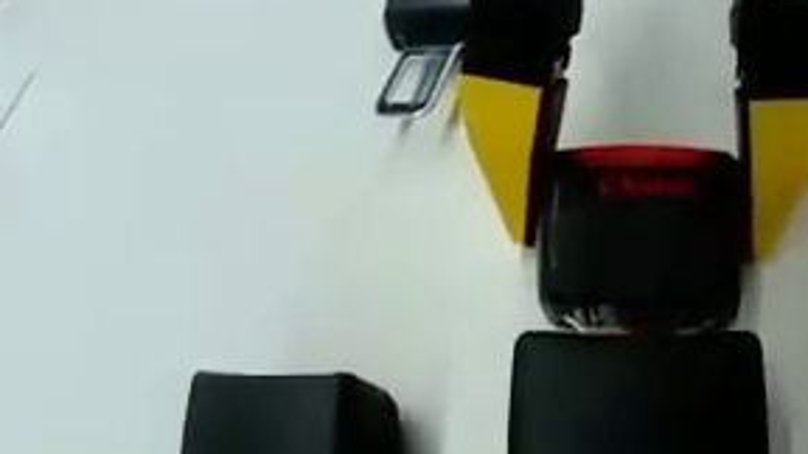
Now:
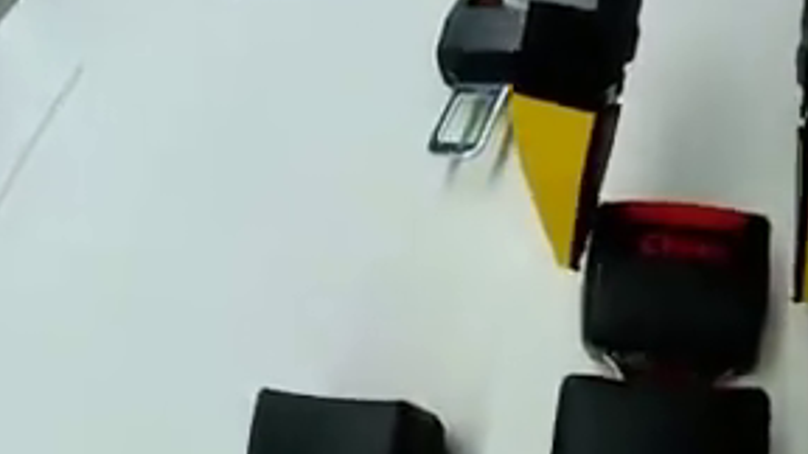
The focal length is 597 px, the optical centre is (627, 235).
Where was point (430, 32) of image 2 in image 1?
[379, 0]
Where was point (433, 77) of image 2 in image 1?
[381, 42]
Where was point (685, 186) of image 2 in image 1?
[642, 131]
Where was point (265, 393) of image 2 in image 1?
[199, 376]
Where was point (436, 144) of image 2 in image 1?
[385, 105]
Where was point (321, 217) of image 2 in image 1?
[267, 196]
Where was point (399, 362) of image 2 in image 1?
[349, 340]
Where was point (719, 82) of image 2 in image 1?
[677, 36]
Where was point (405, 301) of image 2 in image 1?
[354, 275]
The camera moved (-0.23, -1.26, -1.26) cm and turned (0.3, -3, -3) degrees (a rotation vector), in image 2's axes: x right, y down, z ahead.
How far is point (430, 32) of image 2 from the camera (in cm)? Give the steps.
Same point in image 1: (379, 0)
Lens distortion: too large to triangulate
Estimated depth ≈ 25.6 cm
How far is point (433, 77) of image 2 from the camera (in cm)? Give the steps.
Same point in image 1: (381, 42)
Lens distortion: too large to triangulate
Estimated depth ≈ 23.8 cm
